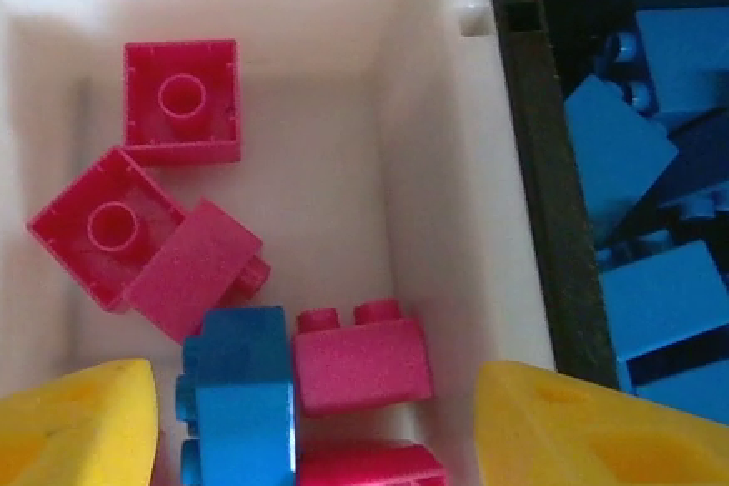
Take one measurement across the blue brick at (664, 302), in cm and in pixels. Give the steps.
Real size ≈ 1.9 cm
Endpoints: (648, 258), (678, 341)
Size in pixels = √((678 - 648)² + (341 - 258)²) = 88 px
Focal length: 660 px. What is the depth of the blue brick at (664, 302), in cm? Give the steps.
Depth = focal length × real size / size in pixels = 660 × 1.9 / 88 = 14.2 cm
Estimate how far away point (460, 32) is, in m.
0.135
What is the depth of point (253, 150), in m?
0.202
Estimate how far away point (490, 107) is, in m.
0.130
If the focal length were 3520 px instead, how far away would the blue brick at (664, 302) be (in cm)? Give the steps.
Depth = focal length × real size / size in pixels = 3520 × 1.9 / 88 = 76.0 cm
